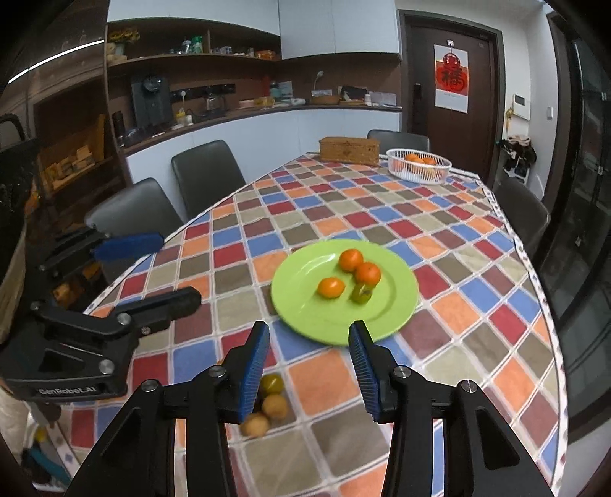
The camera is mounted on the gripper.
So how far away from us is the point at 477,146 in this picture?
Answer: Around 164.6 centimetres.
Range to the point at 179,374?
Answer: The depth is 25.3 centimetres.
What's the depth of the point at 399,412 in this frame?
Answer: Somewhere near 6.3 centimetres.
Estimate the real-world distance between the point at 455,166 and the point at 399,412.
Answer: About 253.4 centimetres.
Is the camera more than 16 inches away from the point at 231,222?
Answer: yes
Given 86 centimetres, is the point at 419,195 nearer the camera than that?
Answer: yes
